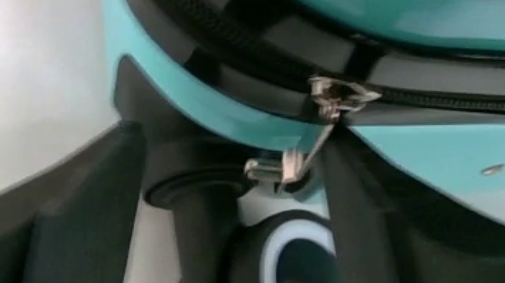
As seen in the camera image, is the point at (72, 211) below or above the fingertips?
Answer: below
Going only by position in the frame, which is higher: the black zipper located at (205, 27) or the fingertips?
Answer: the black zipper located at (205, 27)
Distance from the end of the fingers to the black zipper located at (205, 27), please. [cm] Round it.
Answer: 4
